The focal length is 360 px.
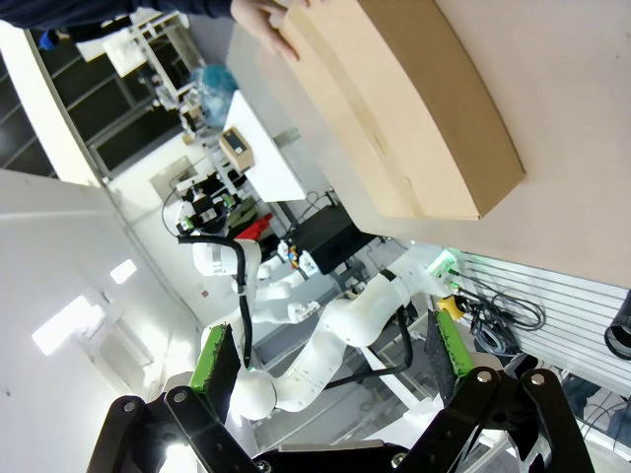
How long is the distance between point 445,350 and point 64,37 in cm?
279.0

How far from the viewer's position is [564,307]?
620mm

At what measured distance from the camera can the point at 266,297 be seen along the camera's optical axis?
249.6cm

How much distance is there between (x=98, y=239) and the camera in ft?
9.492

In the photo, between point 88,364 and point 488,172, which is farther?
point 88,364

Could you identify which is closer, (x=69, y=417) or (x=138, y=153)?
(x=69, y=417)

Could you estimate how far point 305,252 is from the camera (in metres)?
2.470

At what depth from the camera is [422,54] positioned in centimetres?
33.5

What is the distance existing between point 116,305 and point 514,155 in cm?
302.9

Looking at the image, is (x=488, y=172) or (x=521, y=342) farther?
(x=521, y=342)

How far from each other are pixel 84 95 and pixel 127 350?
2.814 metres

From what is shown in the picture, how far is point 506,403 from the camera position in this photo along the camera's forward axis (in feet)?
0.283

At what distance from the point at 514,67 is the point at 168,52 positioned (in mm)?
3760

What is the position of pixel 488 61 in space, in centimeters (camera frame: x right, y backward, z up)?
(18.7, -33.2, 20.2)

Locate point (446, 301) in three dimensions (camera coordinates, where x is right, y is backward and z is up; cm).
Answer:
(35.5, -96.2, -16.4)

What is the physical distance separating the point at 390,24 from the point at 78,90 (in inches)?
163.80

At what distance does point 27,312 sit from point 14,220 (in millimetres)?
690

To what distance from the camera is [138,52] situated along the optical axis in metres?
2.573

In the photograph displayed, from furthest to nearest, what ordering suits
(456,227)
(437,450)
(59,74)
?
(59,74) → (456,227) → (437,450)

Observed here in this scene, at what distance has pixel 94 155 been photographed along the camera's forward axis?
132.87 inches

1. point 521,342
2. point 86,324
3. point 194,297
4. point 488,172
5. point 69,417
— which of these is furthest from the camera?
point 194,297

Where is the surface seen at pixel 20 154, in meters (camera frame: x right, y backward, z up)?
(-3.340, -2.872, 0.990)

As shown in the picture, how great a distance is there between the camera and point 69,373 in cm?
159.5
